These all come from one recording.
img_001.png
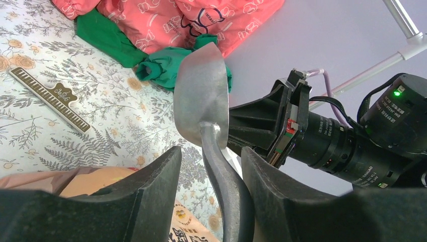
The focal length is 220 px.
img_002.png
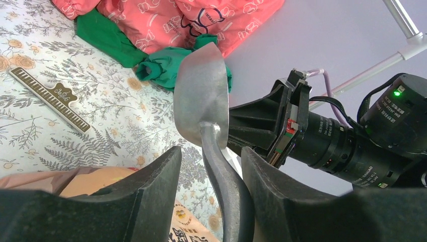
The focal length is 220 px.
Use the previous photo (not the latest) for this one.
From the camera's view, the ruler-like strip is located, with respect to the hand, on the left.
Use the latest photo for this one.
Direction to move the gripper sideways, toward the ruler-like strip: left.
